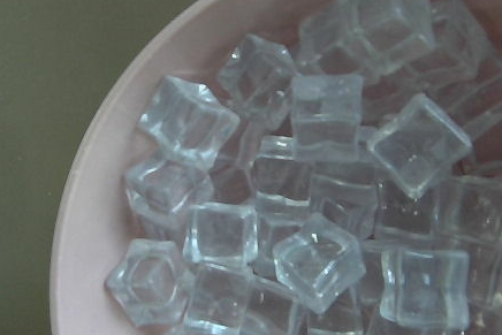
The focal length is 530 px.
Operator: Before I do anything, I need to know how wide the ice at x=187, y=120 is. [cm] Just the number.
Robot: 3.0
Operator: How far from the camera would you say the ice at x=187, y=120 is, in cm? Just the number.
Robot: 19.1
